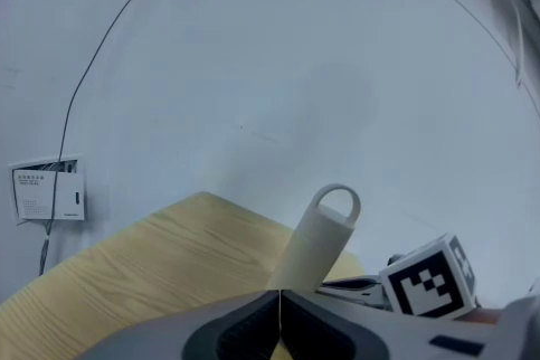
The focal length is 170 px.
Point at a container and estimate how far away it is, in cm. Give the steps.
Pixel: (316, 244)
Edges: (294, 230), (339, 254)
Apparent span = sqrt((339 - 294)^2 + (254 - 230)^2) = 51 px
Actual span: about 5.5 cm
Depth = focal length * actual span / apparent span = 170 * 5.5 / 51 = 18.3 cm
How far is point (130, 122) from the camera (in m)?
0.51
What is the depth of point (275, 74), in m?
0.45
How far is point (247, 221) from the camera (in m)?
0.49
